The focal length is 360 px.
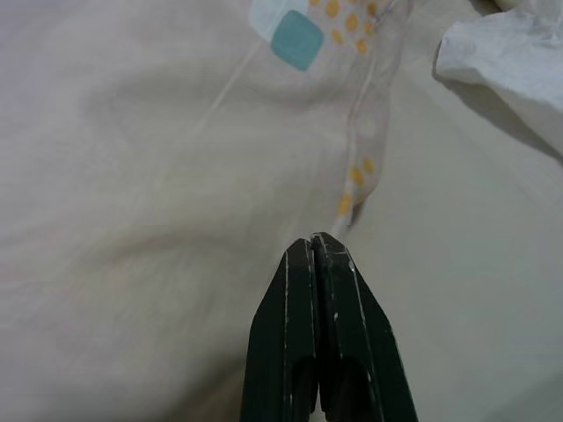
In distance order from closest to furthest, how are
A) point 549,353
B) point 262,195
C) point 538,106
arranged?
point 262,195 → point 549,353 → point 538,106

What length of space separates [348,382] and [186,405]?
5.1 centimetres

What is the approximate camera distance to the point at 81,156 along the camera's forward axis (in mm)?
105

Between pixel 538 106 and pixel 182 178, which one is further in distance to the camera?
pixel 538 106

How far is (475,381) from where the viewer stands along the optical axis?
0.16 metres

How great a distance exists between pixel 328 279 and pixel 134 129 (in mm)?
78

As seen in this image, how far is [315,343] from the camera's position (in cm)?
6.8

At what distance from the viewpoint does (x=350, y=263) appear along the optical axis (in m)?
0.08

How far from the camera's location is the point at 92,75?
0.380 ft

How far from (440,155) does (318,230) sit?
0.13m

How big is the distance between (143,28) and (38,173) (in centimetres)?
6.3

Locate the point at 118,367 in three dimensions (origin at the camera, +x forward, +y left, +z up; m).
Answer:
(0.088, 0.040, -0.038)

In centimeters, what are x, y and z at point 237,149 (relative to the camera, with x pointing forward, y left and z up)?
(12.9, 1.7, 2.2)

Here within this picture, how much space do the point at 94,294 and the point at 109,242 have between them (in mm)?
14

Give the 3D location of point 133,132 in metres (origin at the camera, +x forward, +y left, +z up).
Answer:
(0.114, 0.047, 0.025)

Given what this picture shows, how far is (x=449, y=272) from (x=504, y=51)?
16.6 cm

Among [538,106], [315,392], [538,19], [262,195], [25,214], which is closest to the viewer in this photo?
[315,392]

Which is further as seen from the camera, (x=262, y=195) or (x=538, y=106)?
(x=538, y=106)

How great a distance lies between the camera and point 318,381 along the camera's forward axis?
7.2cm

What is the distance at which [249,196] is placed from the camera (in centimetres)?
12.1

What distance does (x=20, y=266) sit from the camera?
0.299 feet

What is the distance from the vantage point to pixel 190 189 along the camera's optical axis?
11.2cm

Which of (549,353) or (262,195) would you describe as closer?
(262,195)
